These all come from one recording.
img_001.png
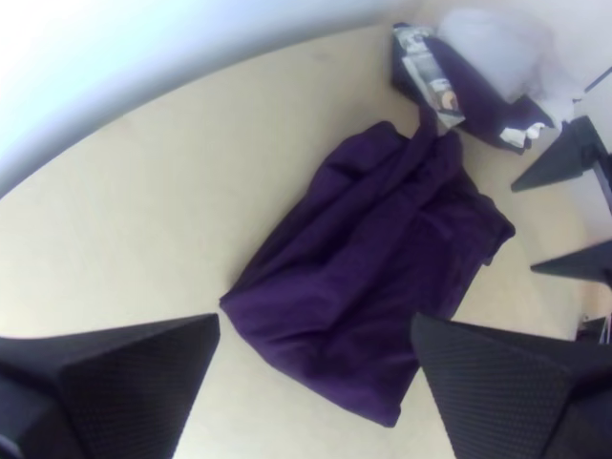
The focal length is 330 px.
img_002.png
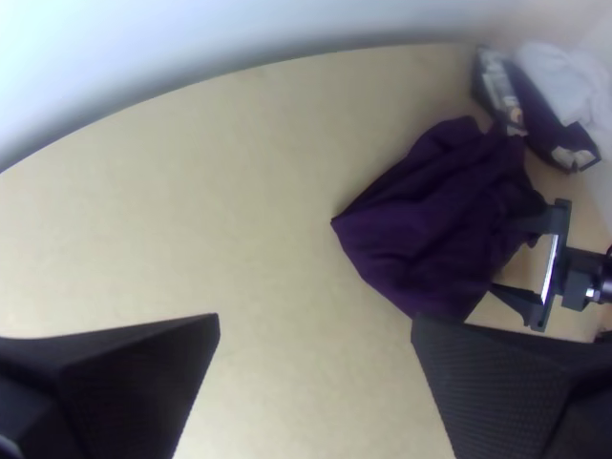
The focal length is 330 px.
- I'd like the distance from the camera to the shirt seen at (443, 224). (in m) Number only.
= 0.323
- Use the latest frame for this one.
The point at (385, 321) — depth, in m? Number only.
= 0.332
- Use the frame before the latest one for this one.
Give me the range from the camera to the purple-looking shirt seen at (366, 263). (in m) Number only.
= 0.262
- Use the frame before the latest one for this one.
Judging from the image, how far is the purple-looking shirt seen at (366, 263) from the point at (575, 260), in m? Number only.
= 0.168
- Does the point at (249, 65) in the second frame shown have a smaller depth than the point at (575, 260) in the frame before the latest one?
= No
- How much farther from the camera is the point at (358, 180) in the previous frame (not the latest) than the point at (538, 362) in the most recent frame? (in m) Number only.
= 0.236
